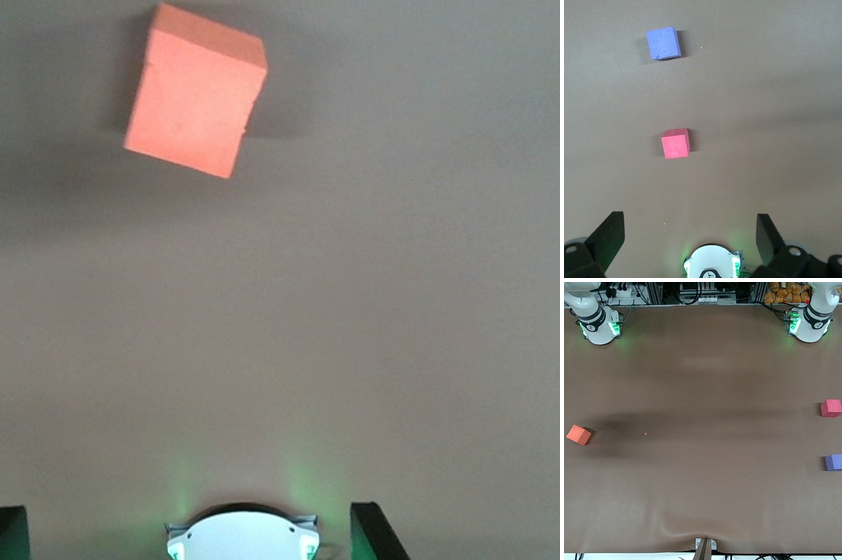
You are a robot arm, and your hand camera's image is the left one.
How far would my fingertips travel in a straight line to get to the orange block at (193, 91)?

8.0 inches

